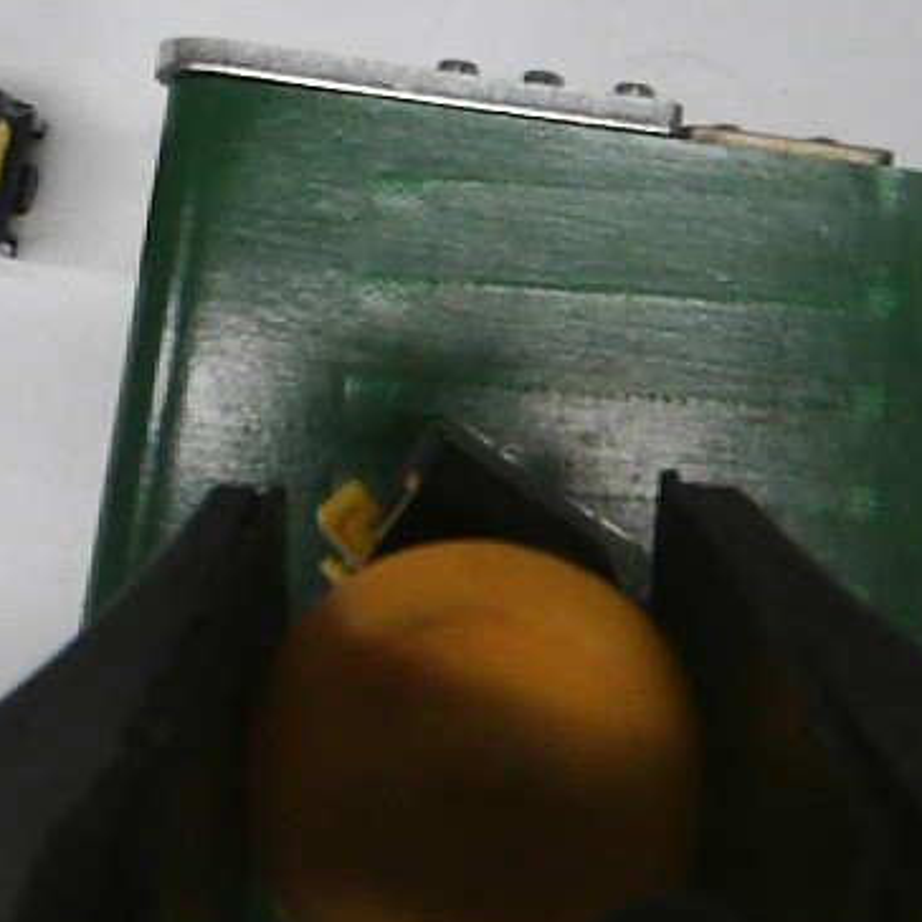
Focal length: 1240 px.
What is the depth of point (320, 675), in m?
0.106
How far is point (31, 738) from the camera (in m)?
0.077
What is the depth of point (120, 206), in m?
0.255
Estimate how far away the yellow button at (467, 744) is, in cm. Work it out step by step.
Actual size ≈ 3.8 cm
Edges: (257, 744), (697, 744)
Apparent size = 697 - 257 = 440 px
Depth = focal length · actual size / apparent size = 1240 · 3.8 / 440 = 10.7 cm
